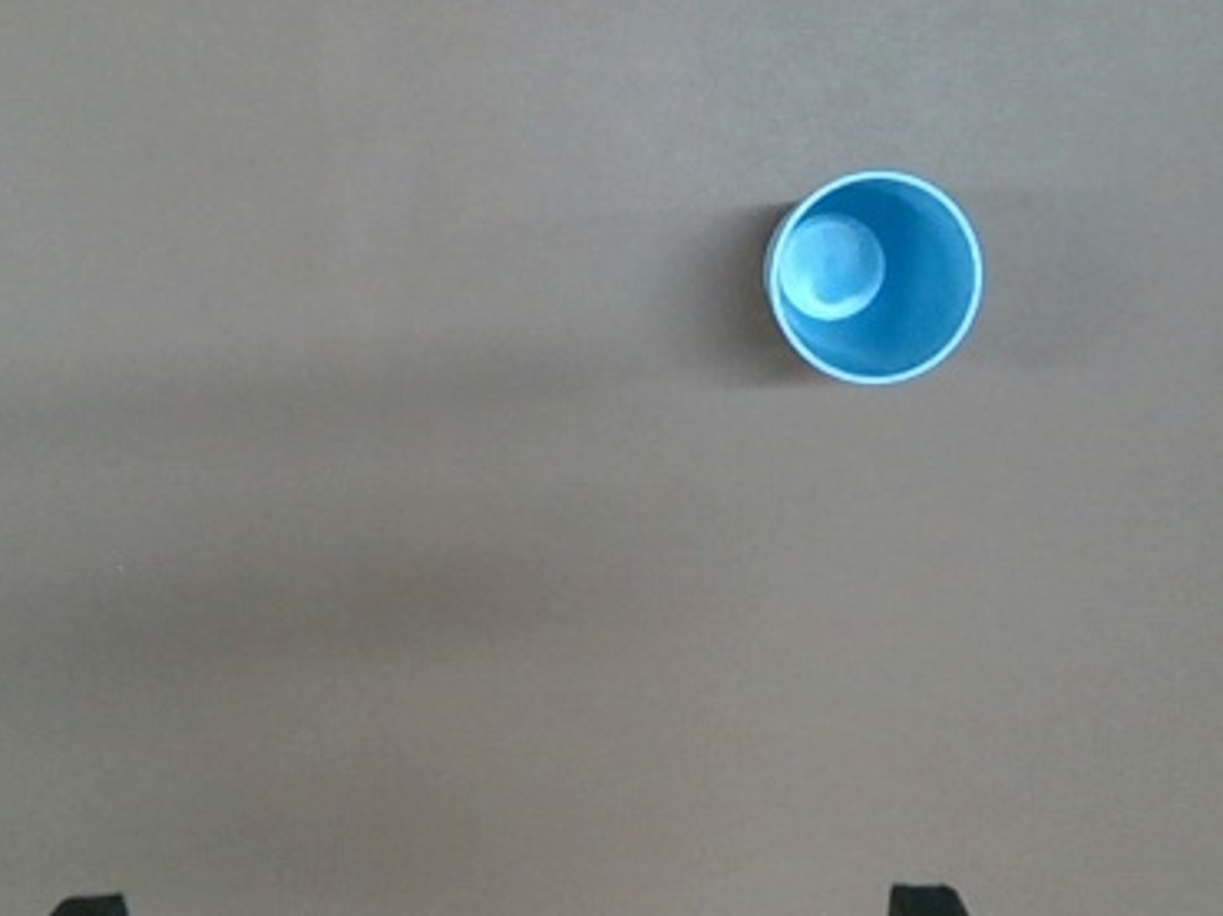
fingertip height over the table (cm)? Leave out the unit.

43.2

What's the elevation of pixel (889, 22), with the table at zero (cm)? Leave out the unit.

0.0

